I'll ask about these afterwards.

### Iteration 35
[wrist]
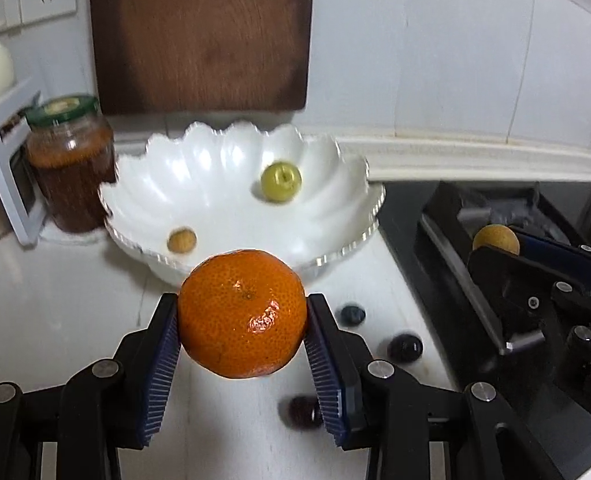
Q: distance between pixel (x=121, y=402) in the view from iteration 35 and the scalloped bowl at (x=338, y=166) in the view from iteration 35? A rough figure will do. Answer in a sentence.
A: As the crow flies, pixel (x=121, y=402) in the view from iteration 35 to the scalloped bowl at (x=338, y=166) in the view from iteration 35 is 38 cm.
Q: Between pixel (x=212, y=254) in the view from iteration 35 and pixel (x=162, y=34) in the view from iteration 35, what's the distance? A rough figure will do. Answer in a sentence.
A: Measured point to point, pixel (x=212, y=254) in the view from iteration 35 and pixel (x=162, y=34) in the view from iteration 35 are 26 cm apart.

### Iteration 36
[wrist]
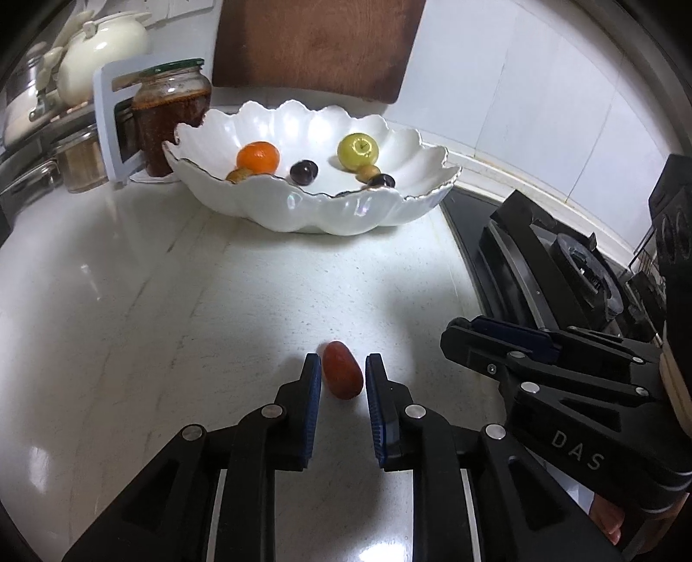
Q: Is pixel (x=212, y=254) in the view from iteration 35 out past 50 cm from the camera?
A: no
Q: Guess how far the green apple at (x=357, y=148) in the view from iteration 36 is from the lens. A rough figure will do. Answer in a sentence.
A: Looking through the camera, the green apple at (x=357, y=148) in the view from iteration 36 is about 26 cm away.
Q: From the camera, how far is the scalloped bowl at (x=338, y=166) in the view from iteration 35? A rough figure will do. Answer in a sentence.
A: The scene depth at the scalloped bowl at (x=338, y=166) in the view from iteration 35 is 42 cm.
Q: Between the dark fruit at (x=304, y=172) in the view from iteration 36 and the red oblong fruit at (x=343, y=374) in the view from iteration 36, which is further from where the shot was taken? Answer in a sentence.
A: Given the red oblong fruit at (x=343, y=374) in the view from iteration 36 and the dark fruit at (x=304, y=172) in the view from iteration 36, the farther one from the lens is the dark fruit.
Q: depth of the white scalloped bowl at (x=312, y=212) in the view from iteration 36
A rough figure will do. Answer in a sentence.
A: Measured from the camera, the white scalloped bowl at (x=312, y=212) in the view from iteration 36 is 15 cm away.
